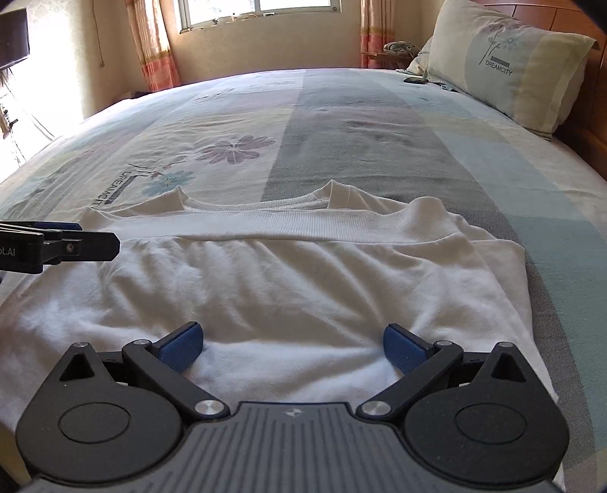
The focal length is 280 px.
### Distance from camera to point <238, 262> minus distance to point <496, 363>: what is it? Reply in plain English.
Roughly 11.1 centimeters farther from the camera.

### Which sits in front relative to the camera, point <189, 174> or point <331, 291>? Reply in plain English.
Point <331, 291>, by the look of it.

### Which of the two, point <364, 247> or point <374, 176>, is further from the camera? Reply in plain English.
That's point <374, 176>.

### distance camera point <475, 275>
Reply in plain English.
Roughly 15.7 centimeters.

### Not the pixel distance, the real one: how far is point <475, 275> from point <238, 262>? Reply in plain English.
About 15.5 centimeters apart.

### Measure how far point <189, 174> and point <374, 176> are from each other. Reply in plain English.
roughly 22.1 centimeters

